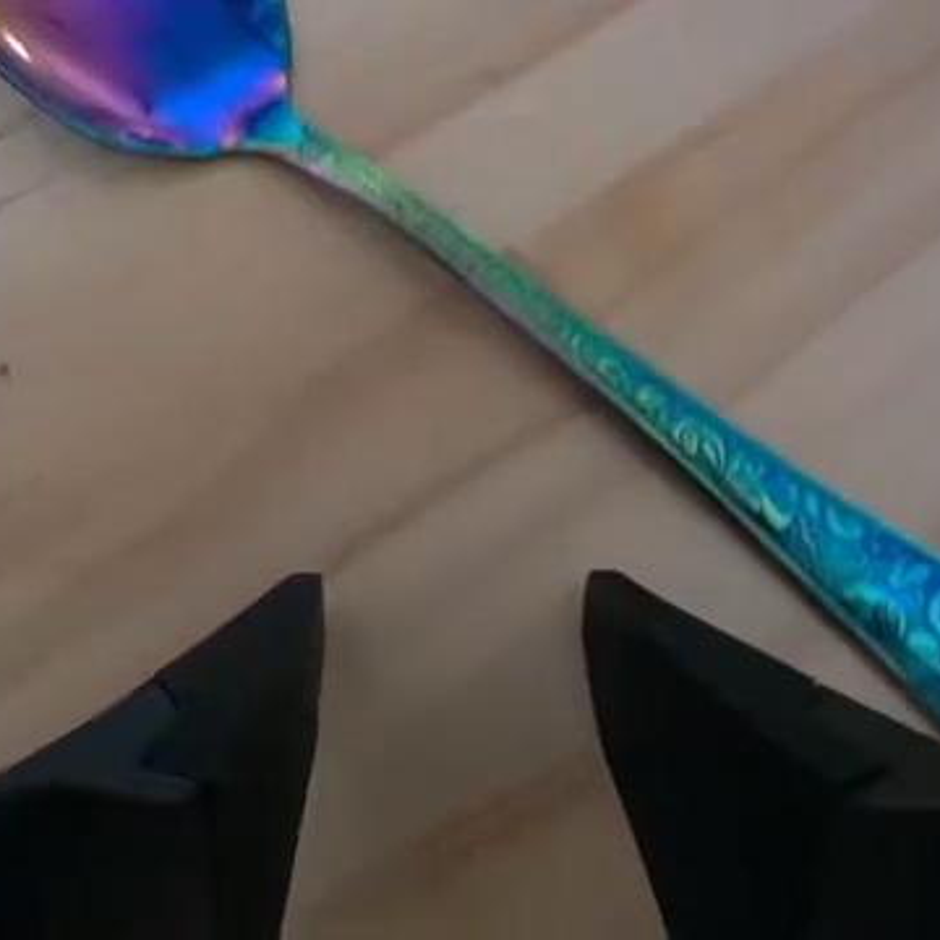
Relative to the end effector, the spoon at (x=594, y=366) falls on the right.
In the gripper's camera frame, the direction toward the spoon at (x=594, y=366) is up.
